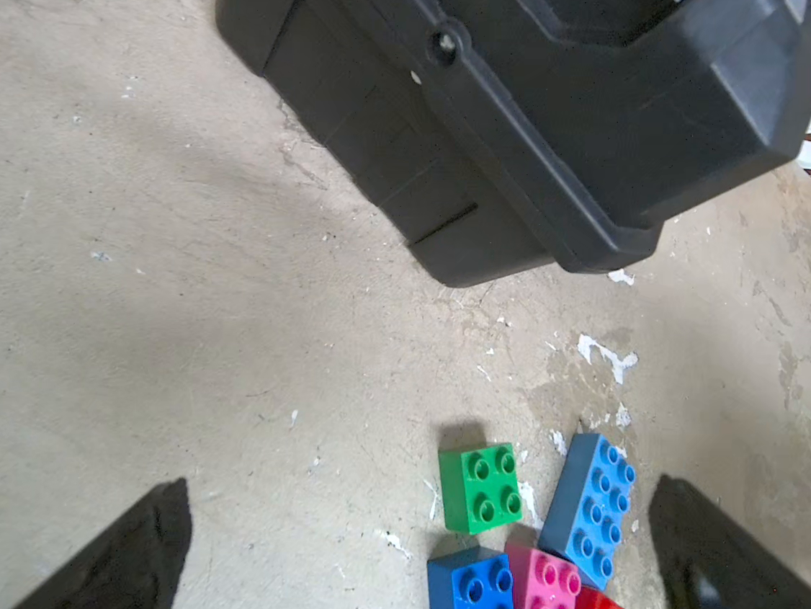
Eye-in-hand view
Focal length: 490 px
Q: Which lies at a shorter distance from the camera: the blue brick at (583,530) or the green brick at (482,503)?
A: the green brick
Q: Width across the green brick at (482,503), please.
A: 0.036m
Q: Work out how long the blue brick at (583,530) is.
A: 0.062m
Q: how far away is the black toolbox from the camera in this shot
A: 0.159m
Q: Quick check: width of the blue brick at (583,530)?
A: 0.040m
